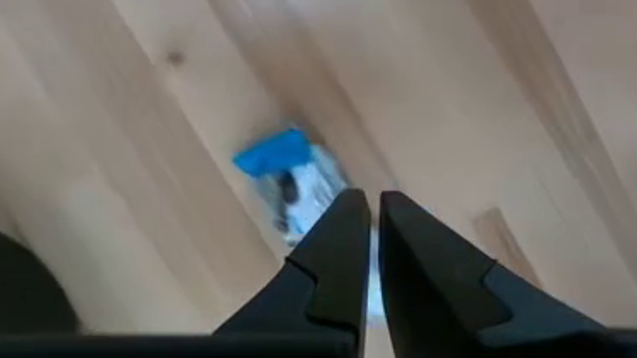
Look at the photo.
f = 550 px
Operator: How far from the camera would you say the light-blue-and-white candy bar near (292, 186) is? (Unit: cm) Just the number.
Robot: 20.1
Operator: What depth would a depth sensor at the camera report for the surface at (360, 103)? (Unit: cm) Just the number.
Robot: 20.4
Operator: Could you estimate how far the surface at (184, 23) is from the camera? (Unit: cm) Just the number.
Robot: 20.3
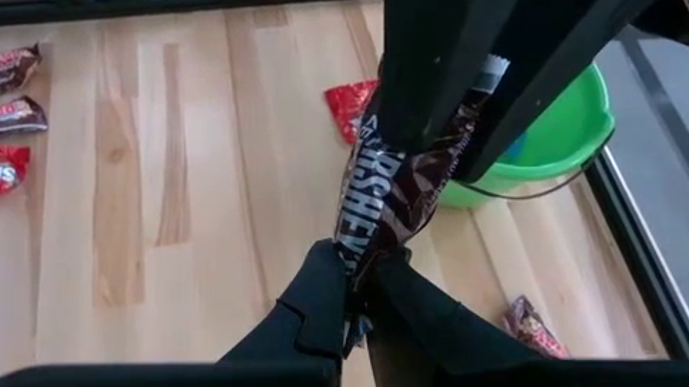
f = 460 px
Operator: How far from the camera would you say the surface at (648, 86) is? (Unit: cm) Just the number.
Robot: 173.5
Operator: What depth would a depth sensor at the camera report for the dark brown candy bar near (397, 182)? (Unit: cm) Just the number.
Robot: 9.4
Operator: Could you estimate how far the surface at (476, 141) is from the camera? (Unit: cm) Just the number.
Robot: 9.6
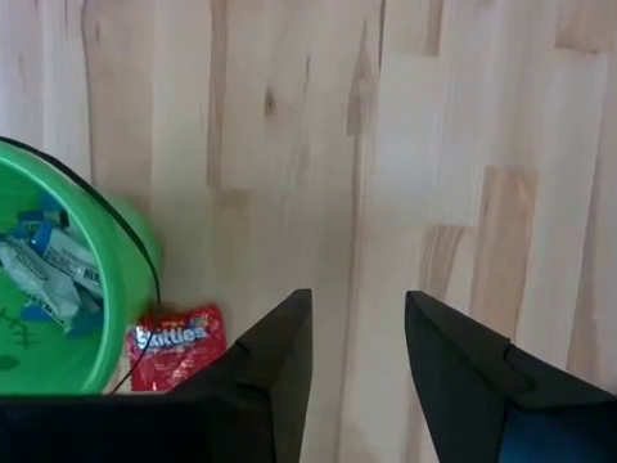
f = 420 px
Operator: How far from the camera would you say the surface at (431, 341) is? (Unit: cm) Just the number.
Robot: 8.5
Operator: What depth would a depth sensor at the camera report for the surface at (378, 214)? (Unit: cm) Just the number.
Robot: 33.1
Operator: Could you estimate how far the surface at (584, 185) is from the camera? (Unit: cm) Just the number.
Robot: 32.0
